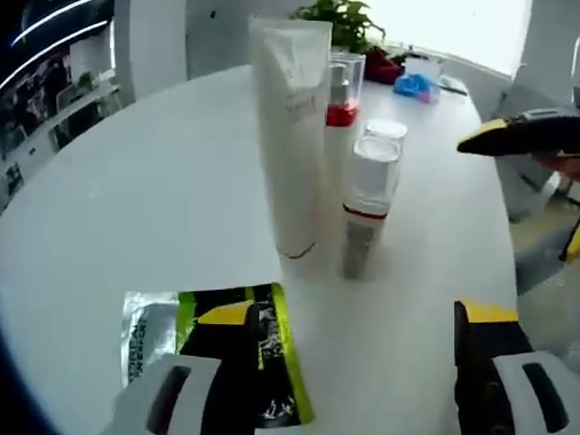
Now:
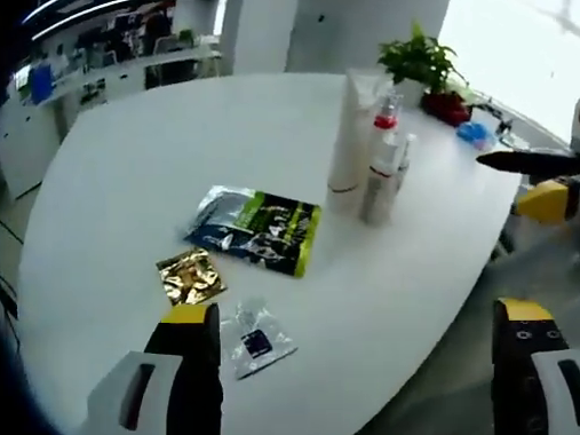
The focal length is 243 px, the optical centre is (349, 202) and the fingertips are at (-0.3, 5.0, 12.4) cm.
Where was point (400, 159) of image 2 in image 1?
[394, 179]
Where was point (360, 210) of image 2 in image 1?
[342, 266]
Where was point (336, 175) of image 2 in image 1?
[285, 236]
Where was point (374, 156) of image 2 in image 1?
[346, 184]
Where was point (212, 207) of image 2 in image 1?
[137, 344]
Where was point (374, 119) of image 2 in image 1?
[325, 113]
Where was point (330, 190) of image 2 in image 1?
[283, 256]
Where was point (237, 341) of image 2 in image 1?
out of view
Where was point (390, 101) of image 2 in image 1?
[343, 72]
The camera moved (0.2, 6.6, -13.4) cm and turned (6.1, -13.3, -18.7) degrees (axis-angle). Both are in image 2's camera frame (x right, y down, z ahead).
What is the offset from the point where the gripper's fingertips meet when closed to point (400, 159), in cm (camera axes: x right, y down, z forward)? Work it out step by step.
In image 1: (394, 179)
Lens distortion: small
Without the rotation = (394, 179) rotated by (-6.1, 13.3, 18.7) degrees = (456, 230)
Parallax in y = 230 − 159 = 71 px
Pixels from centre = 230 − 202 = 28 px
Depth = (focal length × move down − pixels from centre × move ahead) ÷ parallax = (243 × 6.6 − 28 × (-13.4)) ÷ 71 = (1603.8 − (-375.2)) ÷ 71 = 1979 ÷ 71 = 27.9 cm
Right of the camera ≈ 6.0 cm
Down from the camera ≈ -5.0 cm
Offset = (right, down, depth) − fingertips = (6.0, -5.0, 27.9) − (-0.3, 5.0, 12.4) = (6.3, -10.0, 15.5) cm
Between the fingers? no
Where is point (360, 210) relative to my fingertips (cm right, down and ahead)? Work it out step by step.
In image 1: (342, 266)
Lens distortion: small
Without the rotation = (342, 266) rotated by (-6.1, 13.3, 18.7) degrees = (373, 298)
Parallax in y = 298 − 210 = 88 px
Pixels from centre = 298 − 202 = 96 px
Depth = (focal length × move down − pixels from centre × move ahead) ÷ parallax = (243 × 6.6 − 96 × (-13.4)) ÷ 88 = (1603.8 − (-1286.4)) ÷ 88 = 2890.2 ÷ 88 = 32.8 cm
Right of the camera = (x − centre x) × depth ÷ focal length = (360 − 349) × 32.8 ÷ 243 = 1.5 cm
Down from the camera = (y − centre y) × depth ÷ focal length = (210 − 202) × 32.8 ÷ 243 = 1.1 cm
Offset = (right, down, depth) − fingertips = (1.5, 1.1, 32.8) − (-0.3, 5.0, 12.4) = (1.8, -3.9, 20.4) cm
Between the fingers? no
